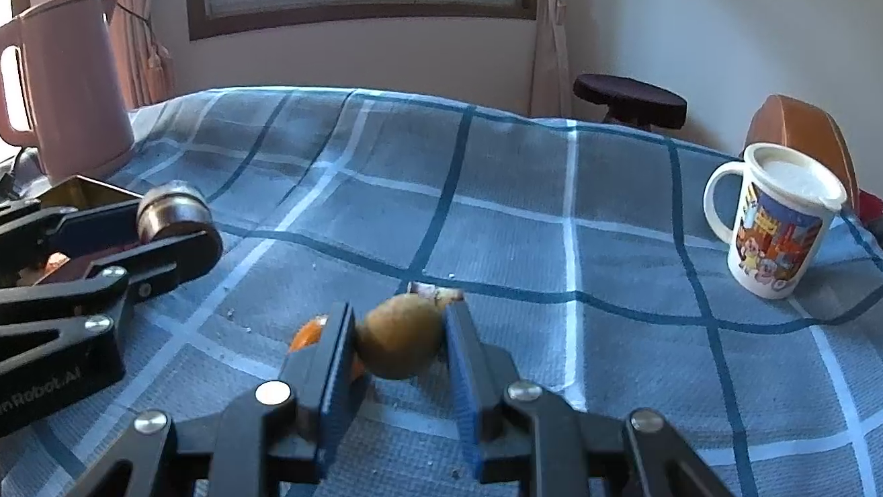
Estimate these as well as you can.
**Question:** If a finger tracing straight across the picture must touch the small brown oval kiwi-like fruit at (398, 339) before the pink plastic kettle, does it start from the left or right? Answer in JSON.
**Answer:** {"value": "right"}

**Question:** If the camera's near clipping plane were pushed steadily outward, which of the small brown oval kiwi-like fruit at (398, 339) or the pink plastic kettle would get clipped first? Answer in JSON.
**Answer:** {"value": "the small brown oval kiwi-like fruit"}

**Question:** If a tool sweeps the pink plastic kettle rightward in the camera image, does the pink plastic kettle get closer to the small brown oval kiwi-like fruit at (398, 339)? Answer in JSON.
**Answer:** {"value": "yes"}

